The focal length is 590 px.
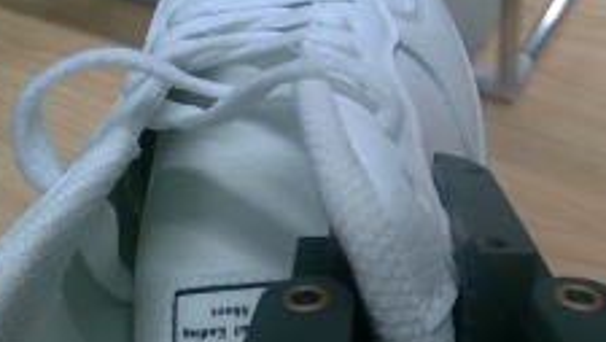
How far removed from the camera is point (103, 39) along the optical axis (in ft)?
1.411

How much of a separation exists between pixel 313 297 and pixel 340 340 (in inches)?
0.41

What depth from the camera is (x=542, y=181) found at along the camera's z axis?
0.864 ft

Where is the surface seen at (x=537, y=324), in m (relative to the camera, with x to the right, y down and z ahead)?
(0.027, 0.018, 0.066)

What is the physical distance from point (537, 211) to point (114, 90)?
270mm

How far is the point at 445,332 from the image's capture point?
7.6 centimetres

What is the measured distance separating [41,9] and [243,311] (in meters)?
0.454

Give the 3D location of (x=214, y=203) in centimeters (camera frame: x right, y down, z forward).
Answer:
(-1.5, 0.6, 10.6)

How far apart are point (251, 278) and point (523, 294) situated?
4.5 centimetres

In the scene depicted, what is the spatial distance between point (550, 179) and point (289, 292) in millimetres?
224

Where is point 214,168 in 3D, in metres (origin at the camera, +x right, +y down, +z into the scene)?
(-0.016, 0.000, 0.108)

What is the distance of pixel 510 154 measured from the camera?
0.911 feet

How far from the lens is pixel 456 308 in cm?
7.9

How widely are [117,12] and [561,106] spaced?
32.6cm

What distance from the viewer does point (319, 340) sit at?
64 millimetres

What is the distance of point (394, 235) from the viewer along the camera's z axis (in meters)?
0.076

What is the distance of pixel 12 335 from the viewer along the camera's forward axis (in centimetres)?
7.9

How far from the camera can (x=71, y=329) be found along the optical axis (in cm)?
9.6
